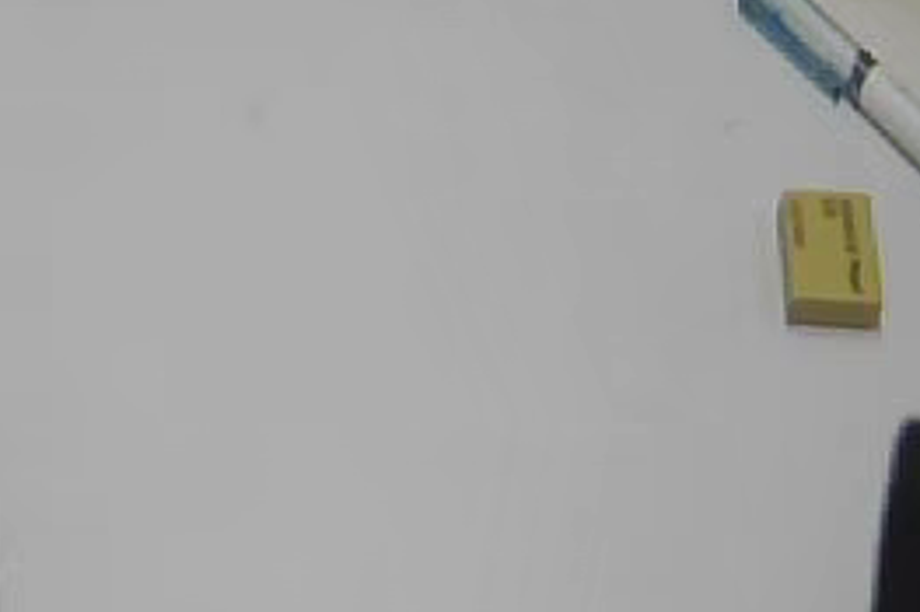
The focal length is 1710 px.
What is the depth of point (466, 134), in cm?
45.2
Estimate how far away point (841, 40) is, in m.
0.459
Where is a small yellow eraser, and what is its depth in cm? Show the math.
Pixel: (827, 246)
Edge pixels: (829, 194), (829, 326)
Apparent size = 326 - 194 = 132 px
Actual size ≈ 3.3 cm
Depth = focal length × actual size / apparent size = 1710 × 3.3 / 132 = 42.8 cm
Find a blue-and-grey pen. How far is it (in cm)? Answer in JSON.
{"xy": [781, 12], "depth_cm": 46.8}
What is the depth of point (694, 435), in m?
0.392
